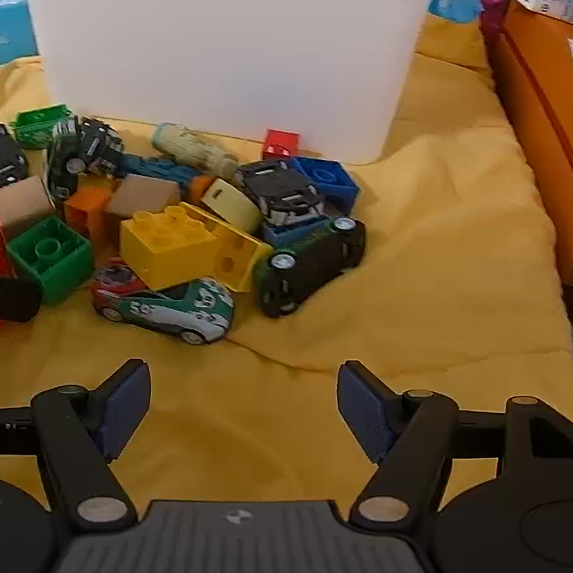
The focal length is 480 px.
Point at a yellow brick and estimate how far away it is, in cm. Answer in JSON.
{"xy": [167, 247], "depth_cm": 19.5}
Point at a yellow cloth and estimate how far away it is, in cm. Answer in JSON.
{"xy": [449, 306], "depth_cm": 21.9}
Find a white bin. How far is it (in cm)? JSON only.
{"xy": [243, 18], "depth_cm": 23.7}
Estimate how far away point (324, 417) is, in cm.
18.4
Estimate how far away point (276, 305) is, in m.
0.212
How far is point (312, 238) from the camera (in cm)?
21.6
